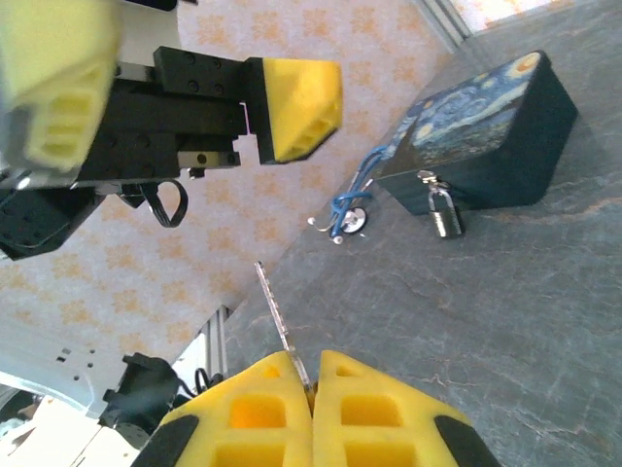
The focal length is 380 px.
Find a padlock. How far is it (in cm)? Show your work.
Location: (448, 223)
Edge pixels: (434, 187), (454, 237)
Size in the image = sqrt((454 - 434)^2 + (237 - 187)^2) = 54 px
Actual size: about 5.6 cm
Depth = focal length * actual size / size in the image = 380 * 5.6 / 54 = 39.4 cm
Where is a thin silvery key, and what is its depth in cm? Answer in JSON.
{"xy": [307, 386], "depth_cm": 7.4}
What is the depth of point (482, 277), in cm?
33.4
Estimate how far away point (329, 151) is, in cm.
76.4
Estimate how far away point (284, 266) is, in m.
0.677
